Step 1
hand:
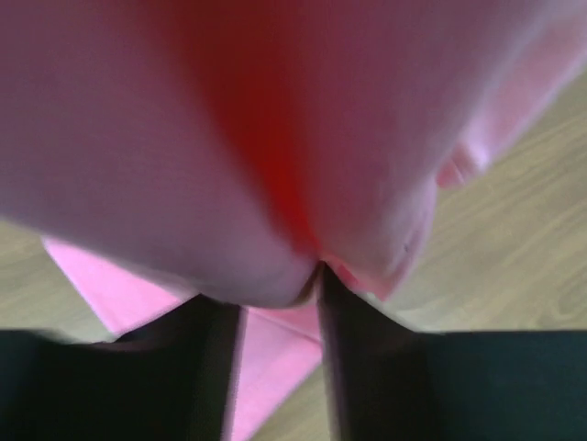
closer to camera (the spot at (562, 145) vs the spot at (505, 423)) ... The spot at (505, 423).
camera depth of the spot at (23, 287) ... 22.7 cm.
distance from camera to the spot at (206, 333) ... 8.4 cm.
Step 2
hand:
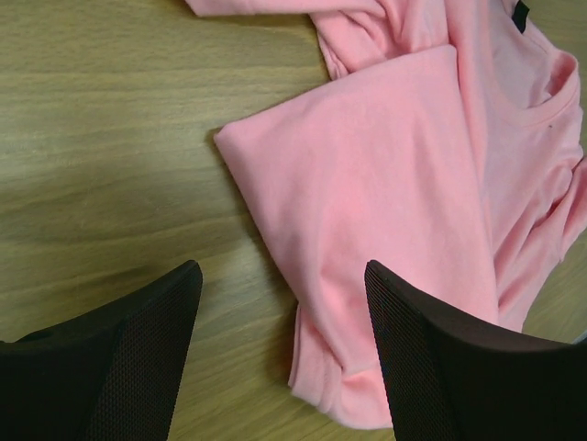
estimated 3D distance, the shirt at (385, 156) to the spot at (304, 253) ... 7.3 cm.
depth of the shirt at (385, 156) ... 20.3 cm.
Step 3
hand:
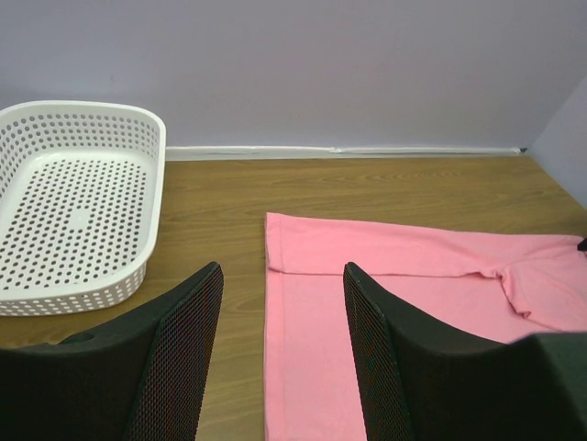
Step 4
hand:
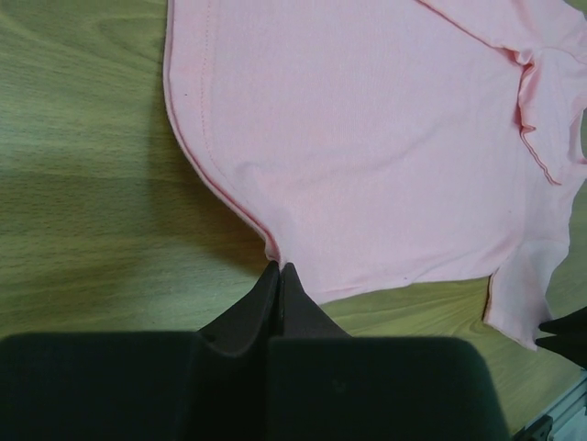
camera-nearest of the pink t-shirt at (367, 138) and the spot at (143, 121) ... The spot at (143, 121).
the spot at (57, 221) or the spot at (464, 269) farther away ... The spot at (464, 269).
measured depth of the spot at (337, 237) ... 25.3 cm.
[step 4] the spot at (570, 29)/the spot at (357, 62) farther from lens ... The spot at (570, 29).
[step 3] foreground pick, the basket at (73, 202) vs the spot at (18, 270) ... The spot at (18, 270).
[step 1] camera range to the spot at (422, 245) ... 26.5 cm.
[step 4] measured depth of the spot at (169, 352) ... 3.3 cm.
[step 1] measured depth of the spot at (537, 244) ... 28.3 cm.
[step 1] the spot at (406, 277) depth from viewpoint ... 25.9 cm.
